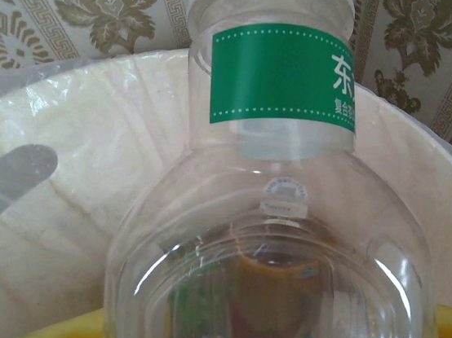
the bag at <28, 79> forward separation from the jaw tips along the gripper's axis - 10.1 centimetres
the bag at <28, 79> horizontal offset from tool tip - 12.1 centimetres left
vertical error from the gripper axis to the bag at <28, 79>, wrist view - 5.3 centimetres up
